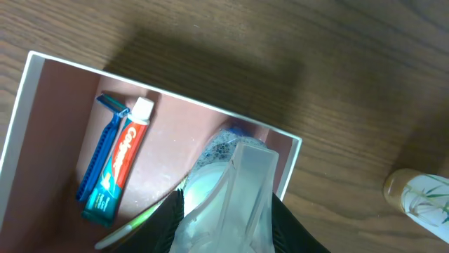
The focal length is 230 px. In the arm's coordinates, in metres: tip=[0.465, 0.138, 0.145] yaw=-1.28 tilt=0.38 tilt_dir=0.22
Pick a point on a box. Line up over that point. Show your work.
Box: pixel (58, 122)
Spot straight below the gripper: (221, 209)
Error right in the picture ≈ -0.135 m
Error up in the picture ≈ 0.032 m
Picture right, in the arm's axes = (cos(yaw), sin(yaw)) = (cos(-1.28), sin(-1.28)) = (0.287, -0.958)
Picture up, in the arm's axes = (-sin(yaw), cos(yaw)) = (0.958, 0.287)
Move = error right × picture right + error up × picture up = -0.135 × (0.287, -0.958) + 0.032 × (0.958, 0.287) = (-0.008, 0.139) m
Target = tip + move = (0.465, 0.138) + (-0.008, 0.139) = (0.457, 0.277) m
Distance to move = √((-0.008)² + 0.139²) = 0.139 m
Already lined up (within 0.02 m)? 0.139 ≥ 0.02, so no
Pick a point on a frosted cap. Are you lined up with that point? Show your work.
Frosted cap: pixel (141, 112)
Spot straight below the gripper: (221, 209)
Error right in the picture ≈ -0.076 m
Error up in the picture ≈ 0.042 m
Picture right, in the arm's axes = (cos(yaw), sin(yaw)) = (cos(-1.28), sin(-1.28)) = (0.287, -0.958)
Picture up, in the arm's axes = (-sin(yaw), cos(yaw)) = (0.958, 0.287)
Move = error right × picture right + error up × picture up = -0.076 × (0.287, -0.958) + 0.042 × (0.958, 0.287) = (0.018, 0.085) m
Target = tip + move = (0.465, 0.138) + (0.018, 0.085) = (0.483, 0.223) m
Distance to move = √(0.018² + 0.085²) = 0.087 m
Lined up (within 0.02 m)? 0.087 ≥ 0.02, so no
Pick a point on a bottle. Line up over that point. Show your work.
Bottle: pixel (415, 190)
Spot straight below the gripper: (221, 209)
Error right in the picture ≈ 0.187 m
Error up in the picture ≈ -0.031 m (as if seen from straight overhead; perspective puts the point's pixel above the landing spot)
Picture right, in the arm's axes = (cos(yaw), sin(yaw)) = (cos(-1.28), sin(-1.28)) = (0.287, -0.958)
Picture up, in the arm's axes = (-sin(yaw), cos(yaw)) = (0.958, 0.287)
Move = error right × picture right + error up × picture up = 0.187 × (0.287, -0.958) + (-0.031) × (0.958, 0.287) = (0.024, -0.188) m
Target = tip + move = (0.465, 0.138) + (0.024, -0.188) = (0.489, -0.050) m
Distance to move = √(0.024² + (-0.188)²) = 0.190 m
Already lined up (within 0.02 m)? 0.190 ≥ 0.02, so no
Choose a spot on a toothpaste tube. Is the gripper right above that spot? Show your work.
Toothpaste tube: pixel (99, 213)
Spot straight below the gripper: (221, 209)
Error right in the picture ≈ -0.126 m
Error up in the picture ≈ -0.066 m
Picture right, in the arm's axes = (cos(yaw), sin(yaw)) = (cos(-1.28), sin(-1.28)) = (0.287, -0.958)
Picture up, in the arm's axes = (-sin(yaw), cos(yaw)) = (0.958, 0.287)
Move = error right × picture right + error up × picture up = -0.126 × (0.287, -0.958) + (-0.066) × (0.958, 0.287) = (-0.099, 0.102) m
Target = tip + move = (0.465, 0.138) + (-0.099, 0.102) = (0.366, 0.240) m
Distance to move = √((-0.099)² + 0.102²) = 0.142 m
Lined up (within 0.02 m)? 0.142 ≥ 0.02, so no
